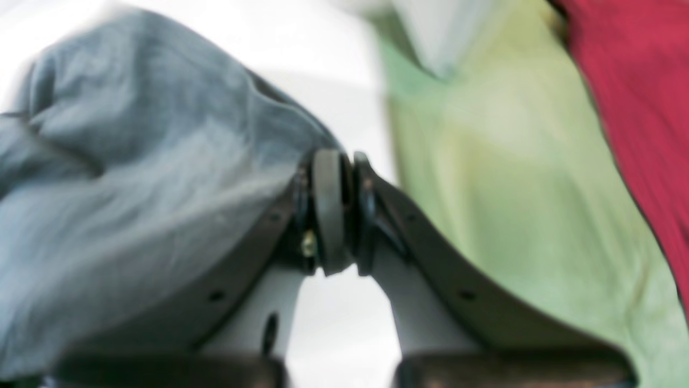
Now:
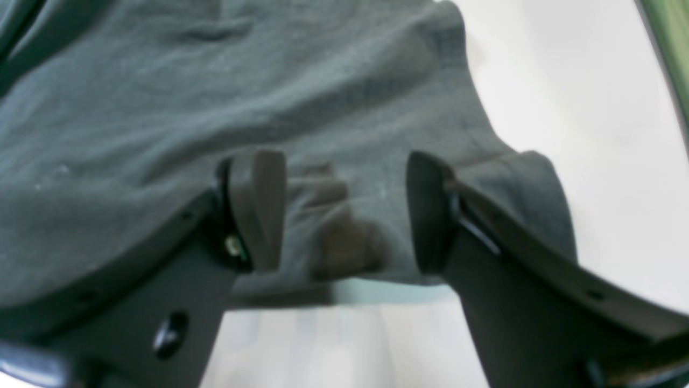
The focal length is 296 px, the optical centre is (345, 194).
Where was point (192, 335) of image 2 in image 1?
on the gripper
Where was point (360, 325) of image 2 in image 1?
out of view
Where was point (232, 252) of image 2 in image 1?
on the gripper
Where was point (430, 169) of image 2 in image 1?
on the gripper
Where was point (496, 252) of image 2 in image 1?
on the gripper
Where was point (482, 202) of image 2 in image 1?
on the gripper
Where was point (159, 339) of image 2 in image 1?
on the gripper
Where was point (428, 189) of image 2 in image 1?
on the gripper
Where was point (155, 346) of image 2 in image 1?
on the gripper
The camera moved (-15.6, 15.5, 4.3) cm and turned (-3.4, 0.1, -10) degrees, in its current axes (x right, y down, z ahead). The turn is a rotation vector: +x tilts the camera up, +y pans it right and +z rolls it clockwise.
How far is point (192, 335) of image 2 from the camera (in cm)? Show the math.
In image 1: it moves with the camera, so can't triangulate
Depth: about 7.3 cm
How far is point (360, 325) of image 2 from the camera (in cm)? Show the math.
In image 1: out of view, so can't triangulate
Depth: about 14.2 cm
